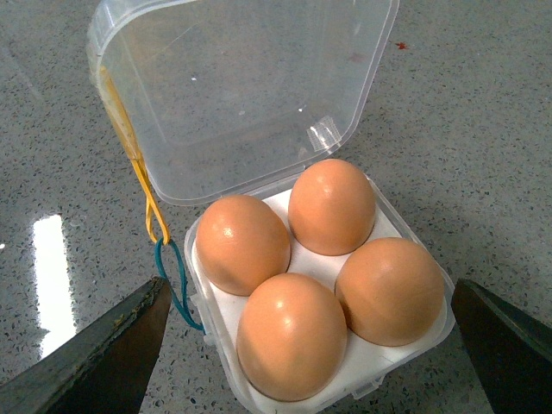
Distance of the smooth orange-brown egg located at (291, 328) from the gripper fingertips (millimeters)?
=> Close to 20 mm.
